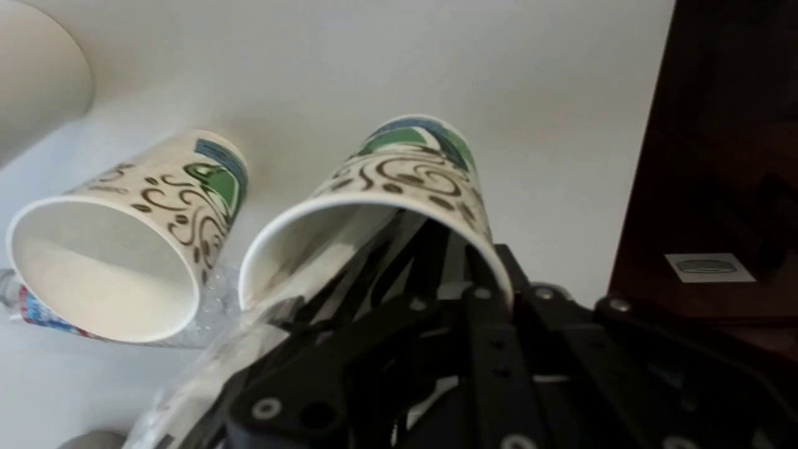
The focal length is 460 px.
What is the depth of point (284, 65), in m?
0.263
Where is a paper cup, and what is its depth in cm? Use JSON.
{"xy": [115, 244], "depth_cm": 24.0}
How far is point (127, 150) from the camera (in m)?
0.298
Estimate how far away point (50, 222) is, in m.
0.214
